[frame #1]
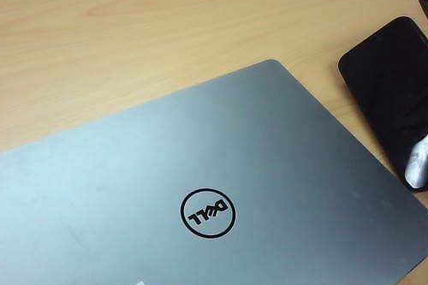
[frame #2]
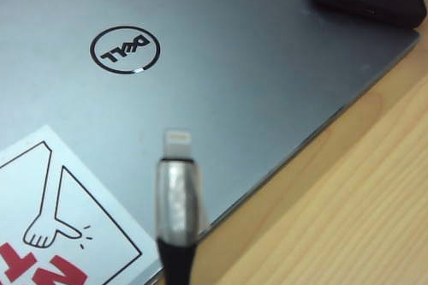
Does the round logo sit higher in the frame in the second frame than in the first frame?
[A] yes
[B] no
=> A
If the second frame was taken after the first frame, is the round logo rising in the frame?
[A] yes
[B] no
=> A
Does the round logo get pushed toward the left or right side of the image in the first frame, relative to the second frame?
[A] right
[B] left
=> A
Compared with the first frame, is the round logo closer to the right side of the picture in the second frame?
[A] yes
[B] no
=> B
